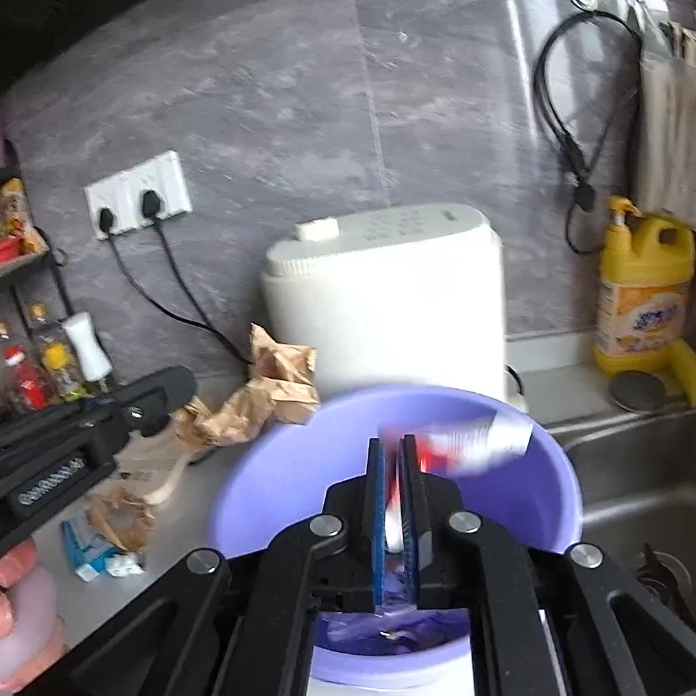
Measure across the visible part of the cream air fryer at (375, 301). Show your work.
True span ≈ 18.7 cm
Opposite edges: (266, 301), (504, 301)
Apparent span = 504 - 266 = 238 px
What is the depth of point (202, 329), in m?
0.552
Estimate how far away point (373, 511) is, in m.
0.087
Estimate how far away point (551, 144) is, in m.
0.420
